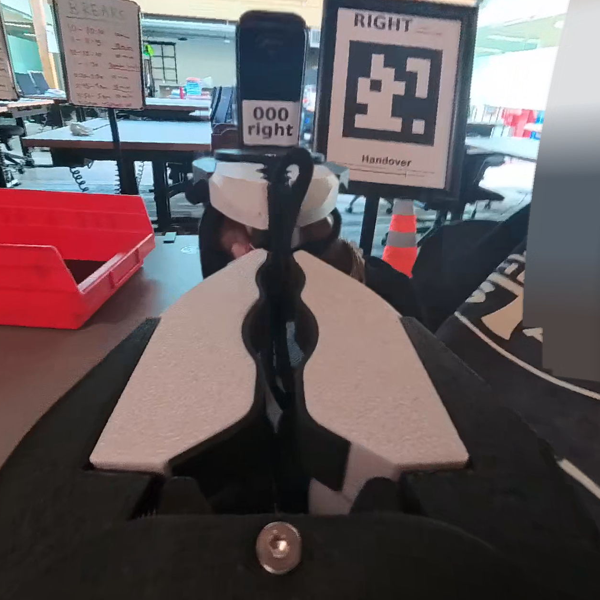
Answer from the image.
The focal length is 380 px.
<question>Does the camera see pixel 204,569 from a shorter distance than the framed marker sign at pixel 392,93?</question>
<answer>Yes.</answer>
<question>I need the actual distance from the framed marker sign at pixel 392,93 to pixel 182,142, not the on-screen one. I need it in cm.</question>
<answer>128.0</answer>
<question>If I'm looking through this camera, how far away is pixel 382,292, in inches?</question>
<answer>14.7</answer>
